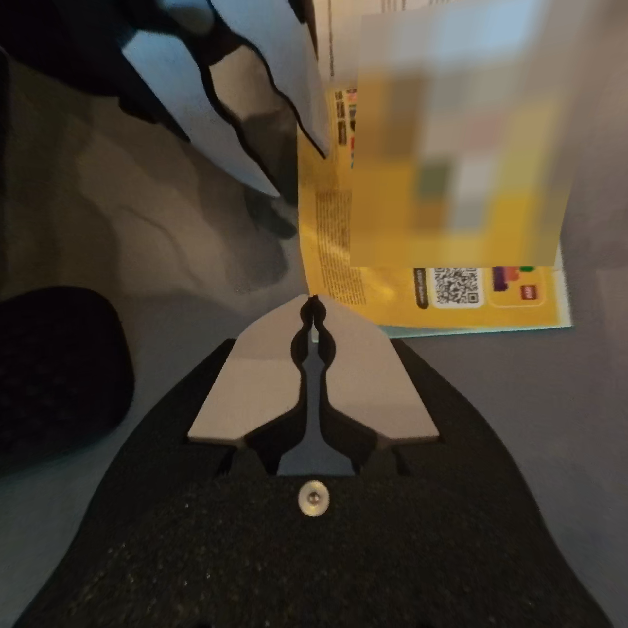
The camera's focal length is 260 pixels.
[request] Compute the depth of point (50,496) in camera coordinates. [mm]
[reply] 197
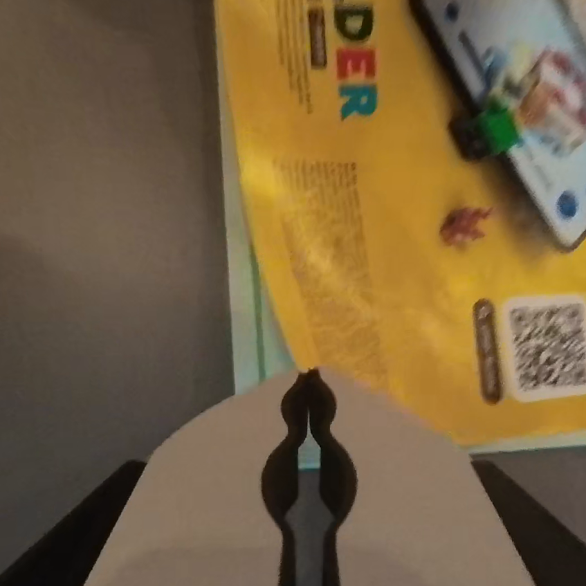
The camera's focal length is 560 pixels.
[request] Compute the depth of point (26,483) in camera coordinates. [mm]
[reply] 158
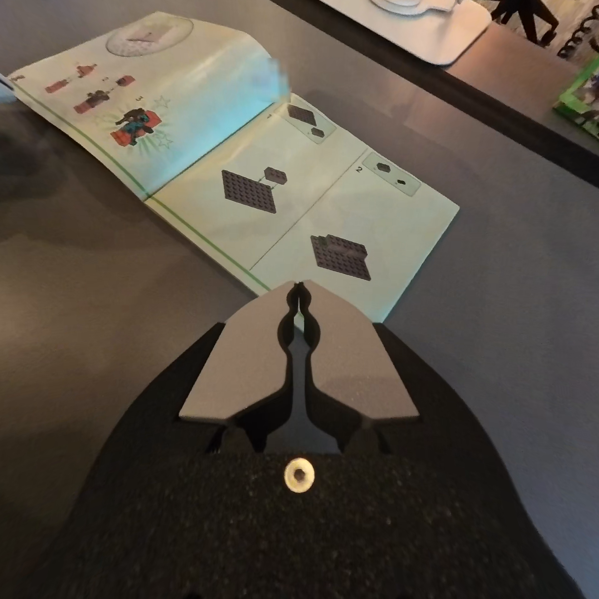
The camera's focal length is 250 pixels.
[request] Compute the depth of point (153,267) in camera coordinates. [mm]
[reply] 181
